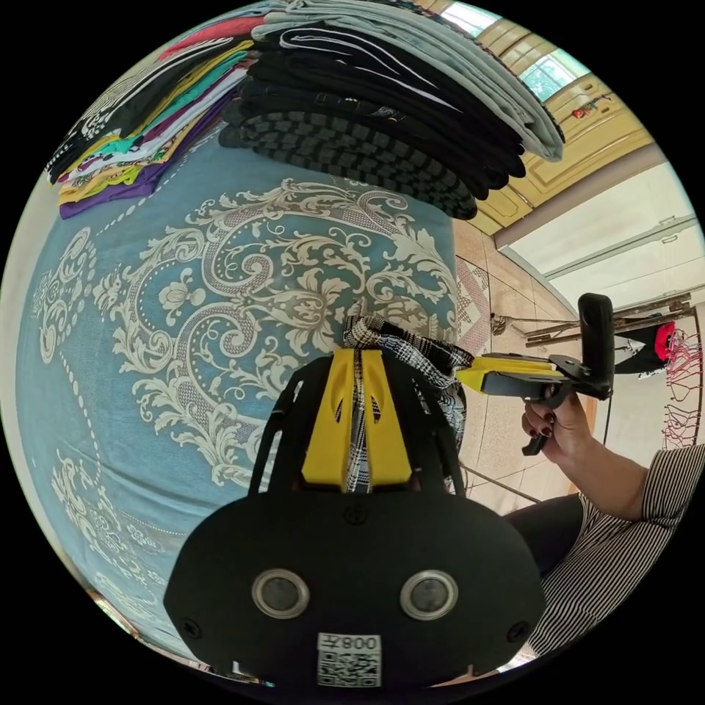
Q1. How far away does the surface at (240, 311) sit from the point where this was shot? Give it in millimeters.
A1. Approx. 205 mm

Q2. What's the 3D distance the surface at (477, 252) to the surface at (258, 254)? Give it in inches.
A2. Approx. 61 in

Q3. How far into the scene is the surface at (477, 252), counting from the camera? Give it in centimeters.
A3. Approx. 122 cm

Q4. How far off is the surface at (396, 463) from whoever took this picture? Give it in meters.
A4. Approx. 0.07 m

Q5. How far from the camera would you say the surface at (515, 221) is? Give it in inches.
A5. Approx. 43 in

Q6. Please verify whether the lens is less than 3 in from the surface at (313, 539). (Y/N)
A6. Y

